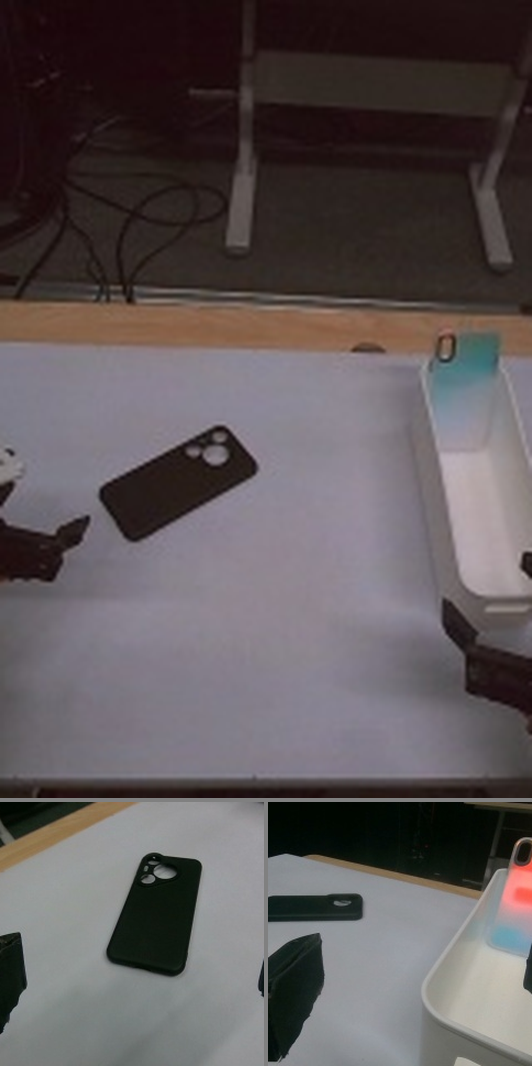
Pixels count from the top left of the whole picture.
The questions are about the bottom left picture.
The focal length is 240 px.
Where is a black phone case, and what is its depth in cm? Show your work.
Location: (156, 912)
Edges: (123, 905), (192, 919)
Size in the image = sqrt((192 - 123)**2 + (919 - 905)**2) = 70 px
True size ~ 7.6 cm
Depth = focal length * true size / size in the image = 240 * 7.6 / 70 = 26.1 cm
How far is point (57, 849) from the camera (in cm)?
36.0
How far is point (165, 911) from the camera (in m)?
0.259
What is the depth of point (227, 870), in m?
0.298
